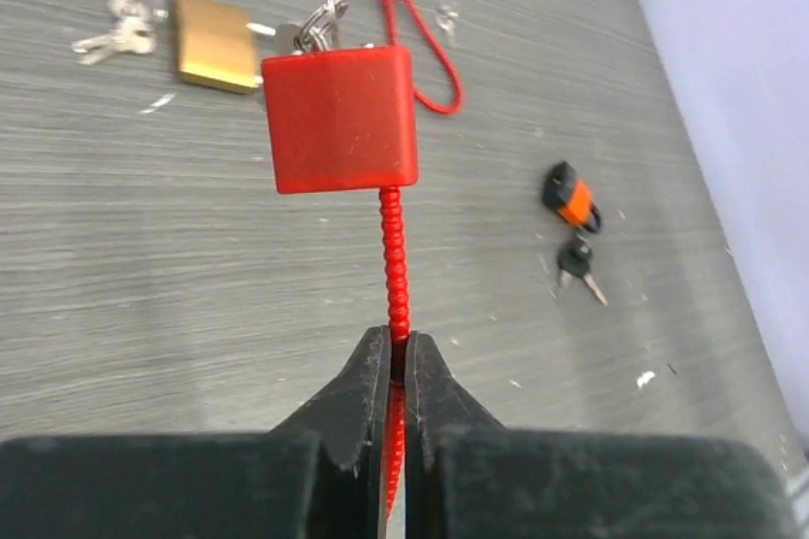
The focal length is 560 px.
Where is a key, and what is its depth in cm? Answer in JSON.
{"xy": [132, 36], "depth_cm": 30.9}
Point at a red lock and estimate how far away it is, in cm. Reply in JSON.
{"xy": [339, 105], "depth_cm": 11.9}
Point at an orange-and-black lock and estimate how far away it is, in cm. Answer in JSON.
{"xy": [567, 197], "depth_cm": 48.1}
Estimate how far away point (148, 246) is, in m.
0.283
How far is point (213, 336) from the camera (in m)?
0.288
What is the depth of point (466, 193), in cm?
43.8
